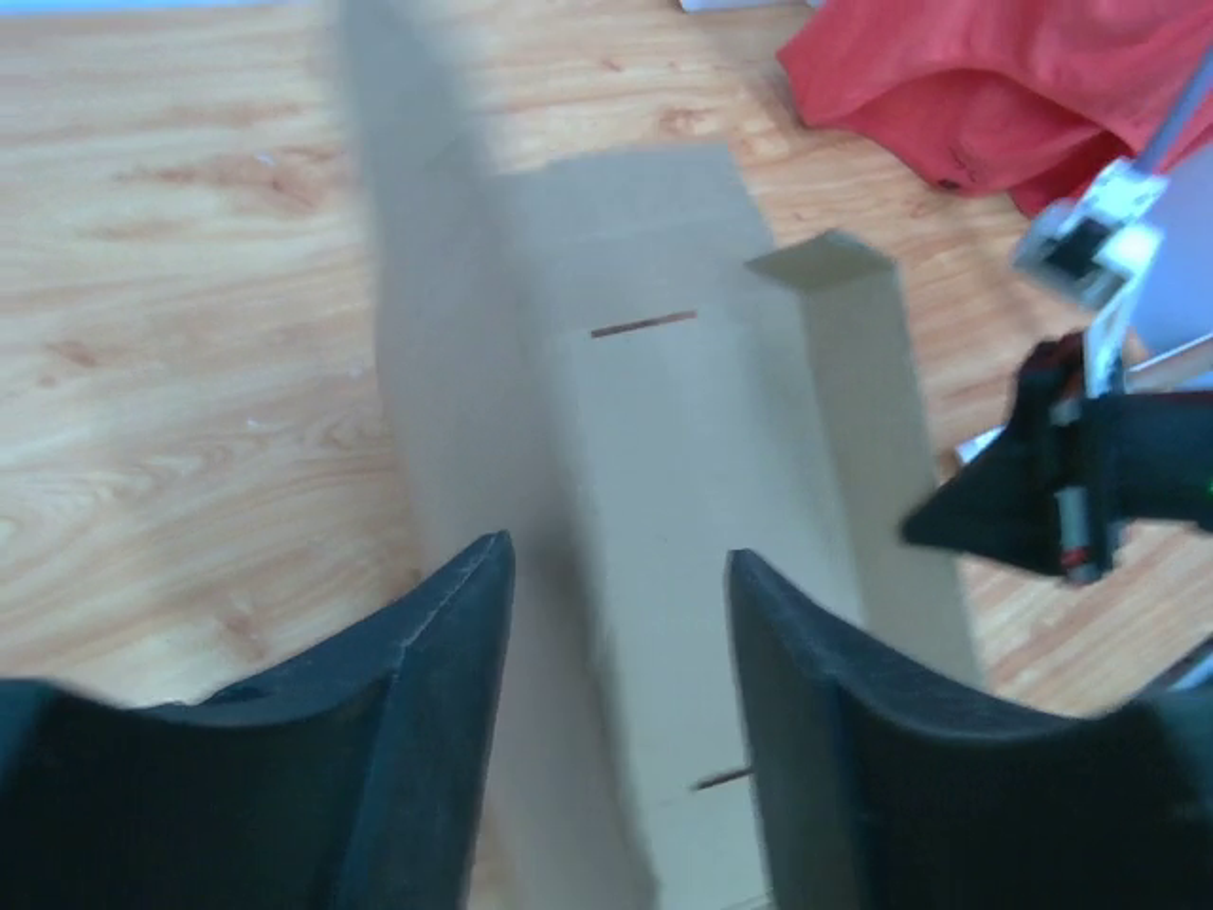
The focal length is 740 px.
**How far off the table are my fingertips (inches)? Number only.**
11.3

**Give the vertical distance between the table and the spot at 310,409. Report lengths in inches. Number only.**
0.0

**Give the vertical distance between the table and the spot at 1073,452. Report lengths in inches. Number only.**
8.4

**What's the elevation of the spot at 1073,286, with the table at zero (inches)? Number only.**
9.7

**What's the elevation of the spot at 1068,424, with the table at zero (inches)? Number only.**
8.6

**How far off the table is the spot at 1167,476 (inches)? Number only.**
9.2

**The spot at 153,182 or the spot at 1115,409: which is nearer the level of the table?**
spot at 153,182

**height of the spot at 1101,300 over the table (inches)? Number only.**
9.9

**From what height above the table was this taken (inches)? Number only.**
16.7

